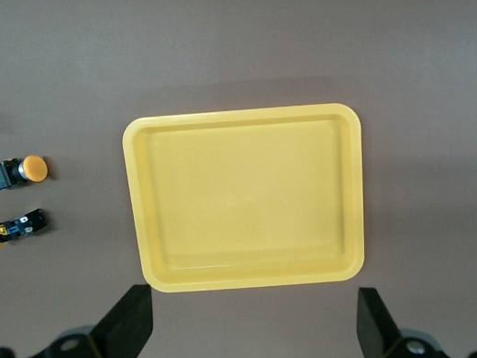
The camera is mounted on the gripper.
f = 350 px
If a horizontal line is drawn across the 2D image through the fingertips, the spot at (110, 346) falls below it.
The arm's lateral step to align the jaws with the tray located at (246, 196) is 39 mm left.
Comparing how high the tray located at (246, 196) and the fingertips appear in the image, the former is higher.
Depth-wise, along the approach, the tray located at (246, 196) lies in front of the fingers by 366 mm.
